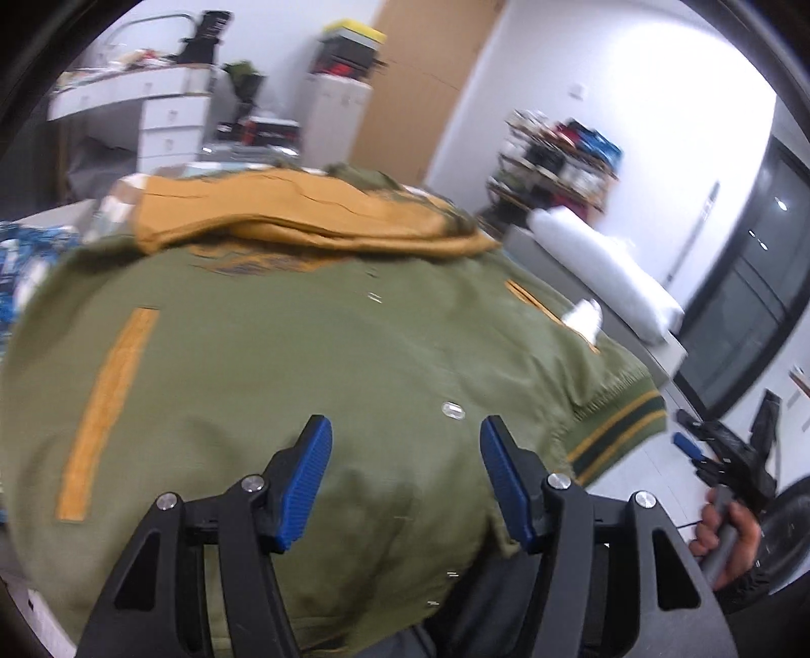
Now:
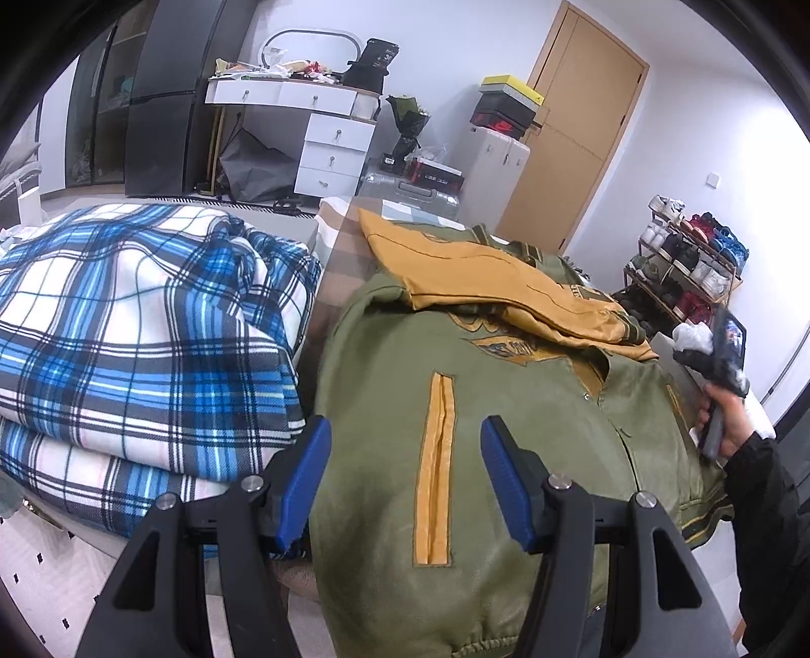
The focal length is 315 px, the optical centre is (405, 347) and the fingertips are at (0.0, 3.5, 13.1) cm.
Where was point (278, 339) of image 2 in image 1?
[7, 314]
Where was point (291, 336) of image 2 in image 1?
[18, 310]
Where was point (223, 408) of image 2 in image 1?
out of view
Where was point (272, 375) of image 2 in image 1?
out of view
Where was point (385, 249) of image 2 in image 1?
[147, 205]
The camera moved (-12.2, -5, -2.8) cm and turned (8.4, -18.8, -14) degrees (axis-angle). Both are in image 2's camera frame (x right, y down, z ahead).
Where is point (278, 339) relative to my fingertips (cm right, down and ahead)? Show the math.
In image 1: (7, 314)
Lens distortion: too large to triangulate
Depth by eye ≈ 15.2 cm
Right of the camera ≈ -6.5 cm
Down from the camera ≈ -0.4 cm
From the fingertips = (right, down, depth) - fingertips = (-6.5, -0.4, 15.2) - (0.0, 3.5, 13.1) = (-6.5, -3.9, 2.1) cm
Between the fingers? no
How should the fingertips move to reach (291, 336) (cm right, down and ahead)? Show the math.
In image 1: (18, 310)
Lens distortion: too large to triangulate
Depth by eye ≈ 16.6 cm
Right of the camera ≈ -6.3 cm
Down from the camera ≈ -0.6 cm
From the fingertips = (right, down, depth) - fingertips = (-6.3, -0.6, 16.6) - (0.0, 3.5, 13.1) = (-6.3, -4.1, 3.5) cm
Between the fingers? no
